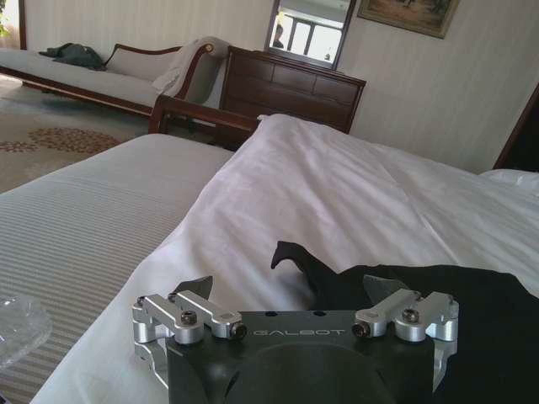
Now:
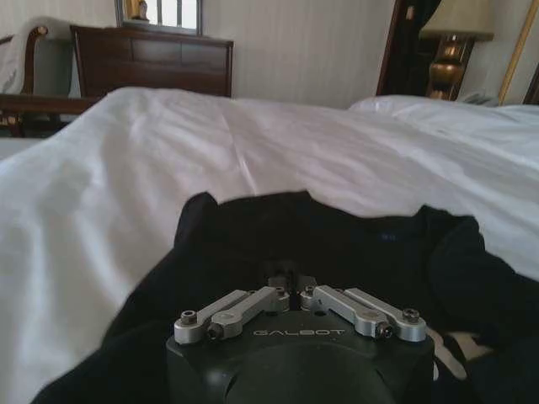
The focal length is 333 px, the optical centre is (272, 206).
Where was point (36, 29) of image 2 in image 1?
[205, 46]
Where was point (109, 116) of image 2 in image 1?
[285, 145]
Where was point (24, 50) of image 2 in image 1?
[189, 62]
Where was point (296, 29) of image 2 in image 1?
[429, 79]
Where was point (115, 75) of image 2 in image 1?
[252, 92]
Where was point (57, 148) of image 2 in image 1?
[267, 171]
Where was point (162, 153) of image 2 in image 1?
[351, 197]
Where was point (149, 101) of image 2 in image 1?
[308, 134]
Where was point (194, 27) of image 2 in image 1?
[329, 61]
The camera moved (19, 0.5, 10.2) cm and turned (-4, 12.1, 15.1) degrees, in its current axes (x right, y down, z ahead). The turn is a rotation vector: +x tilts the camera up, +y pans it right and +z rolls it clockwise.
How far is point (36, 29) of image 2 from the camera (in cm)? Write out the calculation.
Match in image 1: (205, 46)
Lens distortion: small
Without the rotation = (205, 46) rotated by (4, -12.1, -15.1) degrees = (75, 37)
Disparity in x = 75 - 36 = 39 px
Pixels from centre = 75 - 272 = -197 px
Depth = (focal length × move right - pixels from centre × move ahead) / disparity = (333 × 19 - (-197) × 10.2) / 39 = (6327 - (-2009.4)) / 39 = 8336.4 / 39 = 213.8 cm
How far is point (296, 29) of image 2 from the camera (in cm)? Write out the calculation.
Match in image 1: (429, 79)
Lens distortion: small
Without the rotation = (429, 79) rotated by (4, -12.1, -15.1) degrees = (315, 34)
Disparity in x = 315 - 296 = 19 px
Pixels from centre = 315 - 272 = 43 px
Depth = (focal length × move right - pixels from centre × move ahead) / disparity = (333 × 19 - 43 × 10.2) / 19 = (6327 - 438.6) / 19 = 5888.4 / 19 = 309.9 cm
